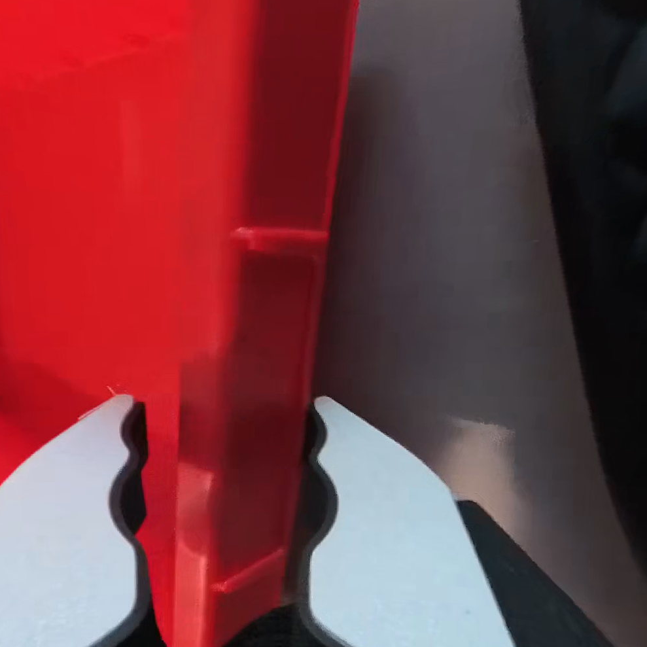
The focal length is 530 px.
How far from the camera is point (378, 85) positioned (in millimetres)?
146

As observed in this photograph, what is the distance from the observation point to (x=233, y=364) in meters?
0.099

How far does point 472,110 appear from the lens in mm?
133

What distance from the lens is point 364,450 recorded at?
10.5cm

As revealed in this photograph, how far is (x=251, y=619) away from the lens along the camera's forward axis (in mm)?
119

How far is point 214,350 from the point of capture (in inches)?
3.86

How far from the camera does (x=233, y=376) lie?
3.94 inches
